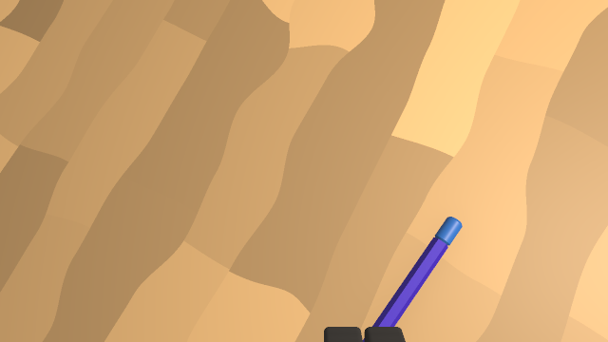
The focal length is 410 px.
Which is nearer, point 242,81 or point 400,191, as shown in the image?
point 400,191

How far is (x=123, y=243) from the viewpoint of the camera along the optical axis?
0.702 ft

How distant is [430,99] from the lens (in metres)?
0.211

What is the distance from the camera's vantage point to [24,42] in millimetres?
257

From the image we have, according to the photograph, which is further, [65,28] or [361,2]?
[65,28]

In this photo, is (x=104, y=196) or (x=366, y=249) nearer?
(x=366, y=249)

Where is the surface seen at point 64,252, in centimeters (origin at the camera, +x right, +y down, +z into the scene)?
(-12.7, 4.3, 21.7)

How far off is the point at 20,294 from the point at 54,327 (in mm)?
28

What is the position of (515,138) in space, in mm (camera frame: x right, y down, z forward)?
(103, -16, 200)

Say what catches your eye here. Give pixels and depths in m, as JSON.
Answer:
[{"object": "pencil", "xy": [419, 274], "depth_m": 0.183}]

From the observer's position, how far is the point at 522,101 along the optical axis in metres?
0.205

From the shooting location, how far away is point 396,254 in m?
0.194

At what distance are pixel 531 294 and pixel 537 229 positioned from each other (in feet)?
0.097

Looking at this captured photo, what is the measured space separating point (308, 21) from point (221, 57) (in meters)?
0.053

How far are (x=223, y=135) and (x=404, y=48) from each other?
108 mm

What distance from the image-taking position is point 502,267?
0.186m

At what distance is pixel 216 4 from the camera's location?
9.64 inches

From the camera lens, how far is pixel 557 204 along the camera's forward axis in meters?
0.190
